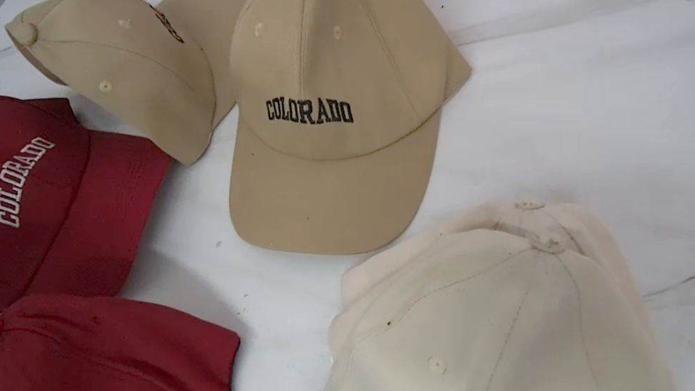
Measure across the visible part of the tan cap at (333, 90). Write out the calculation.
True size: about 17.6 cm
Endpoints: (236, 90), (455, 92)
Apparent size = sqrt((455 - 236)^2 + (92 - 90)^2) = 219 px
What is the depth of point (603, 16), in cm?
39.5
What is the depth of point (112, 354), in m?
0.312
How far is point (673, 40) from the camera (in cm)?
37.2
